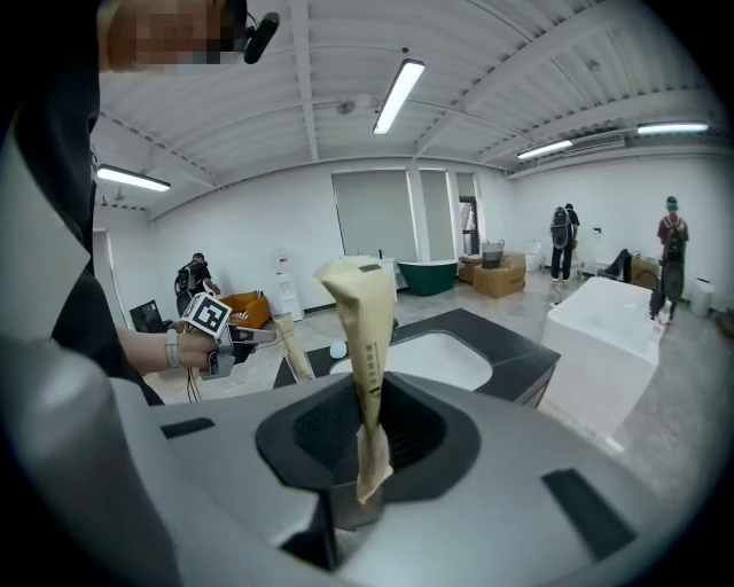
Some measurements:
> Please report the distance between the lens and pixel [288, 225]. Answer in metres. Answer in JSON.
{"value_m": 2.837}
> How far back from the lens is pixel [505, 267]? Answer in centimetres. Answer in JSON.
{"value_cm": 247.9}
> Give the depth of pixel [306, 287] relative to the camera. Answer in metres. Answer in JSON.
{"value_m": 3.138}
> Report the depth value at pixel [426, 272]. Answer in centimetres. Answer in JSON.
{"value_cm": 295.5}
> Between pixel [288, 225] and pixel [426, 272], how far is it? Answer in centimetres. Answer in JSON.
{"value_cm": 260.1}
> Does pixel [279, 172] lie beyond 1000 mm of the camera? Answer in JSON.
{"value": true}
